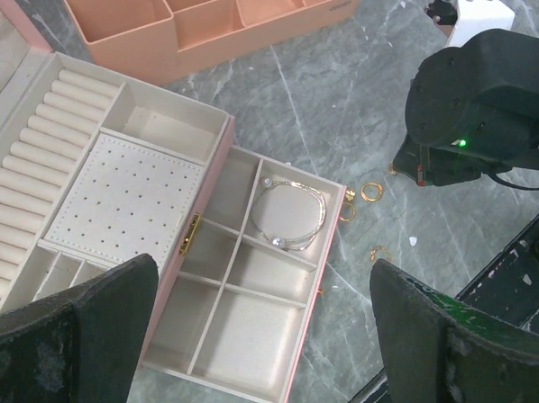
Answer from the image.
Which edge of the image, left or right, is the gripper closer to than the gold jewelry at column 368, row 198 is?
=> left
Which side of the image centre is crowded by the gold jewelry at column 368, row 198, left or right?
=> right
